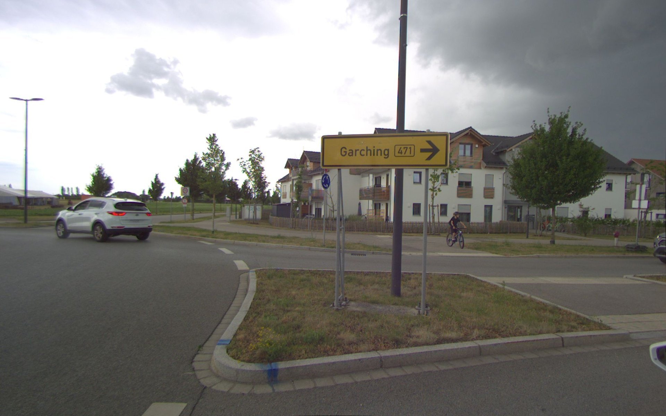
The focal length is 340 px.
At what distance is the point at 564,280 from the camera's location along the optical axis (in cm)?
745

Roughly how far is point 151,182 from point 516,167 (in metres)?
51.1

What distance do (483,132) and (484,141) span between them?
31932 mm

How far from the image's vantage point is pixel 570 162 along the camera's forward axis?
17.0 metres

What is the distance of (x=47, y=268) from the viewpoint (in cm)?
690

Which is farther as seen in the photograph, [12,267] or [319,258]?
[319,258]

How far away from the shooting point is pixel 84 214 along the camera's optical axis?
514 inches

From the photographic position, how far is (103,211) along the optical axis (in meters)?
12.6

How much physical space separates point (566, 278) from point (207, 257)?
8.79m

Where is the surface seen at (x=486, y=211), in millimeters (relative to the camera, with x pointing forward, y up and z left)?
(33929, -79, -15028)

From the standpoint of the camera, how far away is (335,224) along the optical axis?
2741 centimetres

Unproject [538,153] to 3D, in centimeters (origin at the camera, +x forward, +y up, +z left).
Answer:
(1798, 289, -1069)

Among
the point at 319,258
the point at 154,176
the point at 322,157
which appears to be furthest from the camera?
the point at 154,176

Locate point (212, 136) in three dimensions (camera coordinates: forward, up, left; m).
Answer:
(18.92, 3.93, 6.82)

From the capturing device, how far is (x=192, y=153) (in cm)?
3569

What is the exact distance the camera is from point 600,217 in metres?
31.4

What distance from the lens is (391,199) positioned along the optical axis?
3300cm

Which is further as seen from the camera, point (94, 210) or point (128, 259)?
point (94, 210)

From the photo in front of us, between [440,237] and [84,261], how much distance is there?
1698 cm

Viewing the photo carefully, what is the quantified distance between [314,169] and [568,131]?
18446mm

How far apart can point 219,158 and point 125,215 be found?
7.09 metres

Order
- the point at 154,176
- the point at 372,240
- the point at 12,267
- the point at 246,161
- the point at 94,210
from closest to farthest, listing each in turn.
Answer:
the point at 12,267 < the point at 94,210 < the point at 372,240 < the point at 246,161 < the point at 154,176

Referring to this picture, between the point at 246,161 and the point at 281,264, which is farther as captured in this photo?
the point at 246,161
